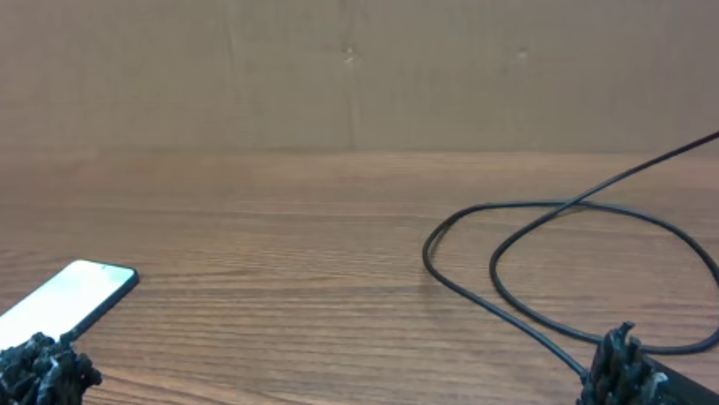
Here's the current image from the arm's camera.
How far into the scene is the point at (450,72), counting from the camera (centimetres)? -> Estimated at 58.6 centimetres.
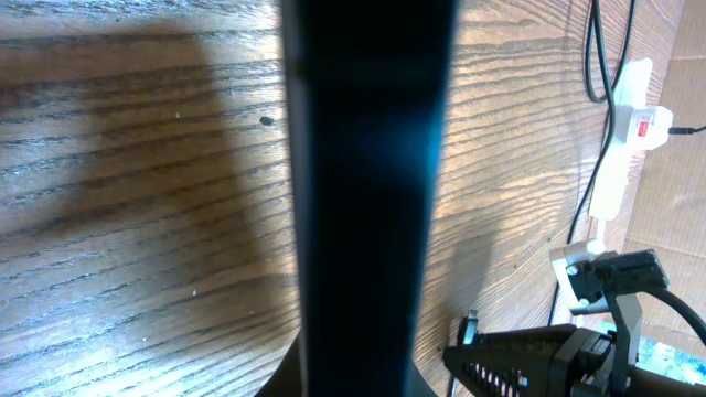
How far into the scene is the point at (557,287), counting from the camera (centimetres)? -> Estimated at 46.4 centimetres.
